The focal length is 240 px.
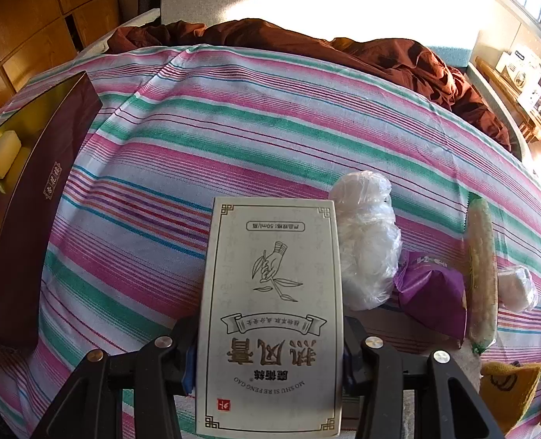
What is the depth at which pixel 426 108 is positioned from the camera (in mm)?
237

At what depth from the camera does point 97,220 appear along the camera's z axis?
141 mm

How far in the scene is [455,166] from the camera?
0.635ft

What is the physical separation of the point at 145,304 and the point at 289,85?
23.6cm

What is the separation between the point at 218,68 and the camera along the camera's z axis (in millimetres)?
236

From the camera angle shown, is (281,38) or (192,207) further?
(281,38)

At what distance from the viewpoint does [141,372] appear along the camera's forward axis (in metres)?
0.057

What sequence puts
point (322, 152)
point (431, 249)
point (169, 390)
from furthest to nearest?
point (322, 152)
point (431, 249)
point (169, 390)

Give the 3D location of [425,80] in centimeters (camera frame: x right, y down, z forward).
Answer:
(31.6, -29.0, 35.3)

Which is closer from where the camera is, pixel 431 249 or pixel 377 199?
pixel 377 199

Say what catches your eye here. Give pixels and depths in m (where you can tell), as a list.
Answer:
- tall white printed box (273, 311): 0.084 m
- brown quilt (410, 61): 0.323 m
- tin (39, 194)
- purple packet (433, 287): 0.102 m
- long cracker pack (480, 268)

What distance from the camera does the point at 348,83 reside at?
238 mm

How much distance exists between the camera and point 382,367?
2.39 inches

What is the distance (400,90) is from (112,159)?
33.7 centimetres

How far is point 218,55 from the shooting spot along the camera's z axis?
0.248 meters

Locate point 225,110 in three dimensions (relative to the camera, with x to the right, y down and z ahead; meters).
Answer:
(-0.040, -0.099, 0.198)

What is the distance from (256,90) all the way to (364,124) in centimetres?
11.0

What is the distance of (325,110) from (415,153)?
9.7cm
